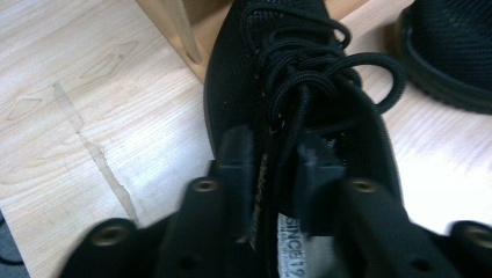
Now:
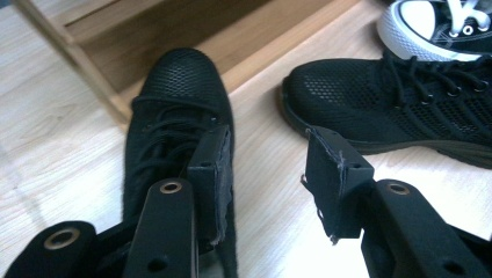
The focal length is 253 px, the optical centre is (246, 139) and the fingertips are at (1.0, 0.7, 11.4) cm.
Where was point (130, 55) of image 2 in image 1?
out of view
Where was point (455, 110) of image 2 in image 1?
out of view
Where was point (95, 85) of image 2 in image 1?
[160, 19]
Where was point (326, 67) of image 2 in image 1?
out of view
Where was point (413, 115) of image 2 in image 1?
out of view
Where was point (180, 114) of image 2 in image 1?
[297, 37]
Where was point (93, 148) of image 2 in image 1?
[160, 92]
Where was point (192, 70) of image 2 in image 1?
out of view
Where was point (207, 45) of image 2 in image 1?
out of view
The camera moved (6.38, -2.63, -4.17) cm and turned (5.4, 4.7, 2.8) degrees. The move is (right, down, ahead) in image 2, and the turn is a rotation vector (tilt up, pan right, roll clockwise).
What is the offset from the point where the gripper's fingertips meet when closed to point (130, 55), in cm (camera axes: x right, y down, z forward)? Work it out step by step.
In image 1: out of view, so can't triangulate
Depth ≈ 30.1 cm
Right of the camera = (x - centre x) × depth / focal length = (130 - 246) × 30.1 / 253 = -13.8 cm
Down from the camera = (y - centre y) × depth / focal length = (55 - 139) × 30.1 / 253 = -10.0 cm
Offset = (right, down, depth) - fingertips = (-13.8, -10.0, 30.1) - (1.0, 0.7, 11.4) = (-14.8, -10.7, 18.7) cm
Between the fingers? no
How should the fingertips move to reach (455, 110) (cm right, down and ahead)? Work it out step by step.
In image 1: out of view, so can't triangulate
Depth ≈ 20.2 cm
Right of the camera ≈ 16.9 cm
Down from the camera ≈ -2.3 cm
Offset = (right, down, depth) - fingertips = (16.9, -2.3, 20.2) - (1.0, 0.7, 11.4) = (15.9, -3.0, 8.8) cm
Between the fingers? no
